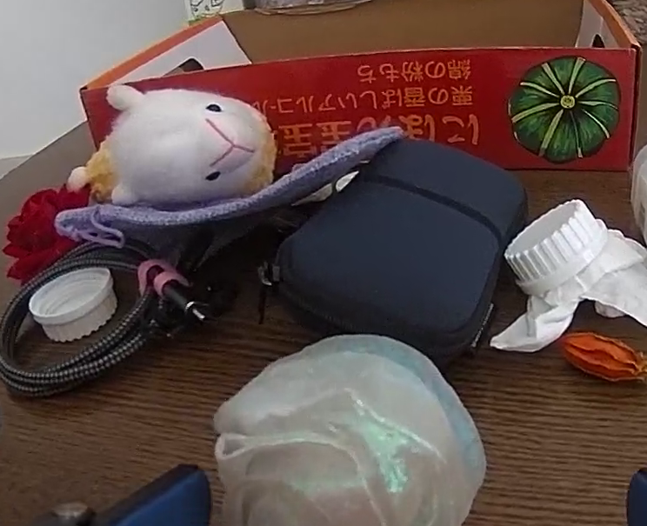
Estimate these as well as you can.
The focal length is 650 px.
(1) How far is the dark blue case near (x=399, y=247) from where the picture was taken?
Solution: 22.4 centimetres.
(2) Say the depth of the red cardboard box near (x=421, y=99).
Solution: 33.6 centimetres.
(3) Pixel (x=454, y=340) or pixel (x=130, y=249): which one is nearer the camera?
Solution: Pixel (x=454, y=340).
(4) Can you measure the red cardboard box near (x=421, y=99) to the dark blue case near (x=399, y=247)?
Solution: 14.1 centimetres.
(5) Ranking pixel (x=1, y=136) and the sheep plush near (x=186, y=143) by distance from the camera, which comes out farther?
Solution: Pixel (x=1, y=136).
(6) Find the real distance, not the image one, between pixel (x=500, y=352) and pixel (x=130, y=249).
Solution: 16.5 centimetres.
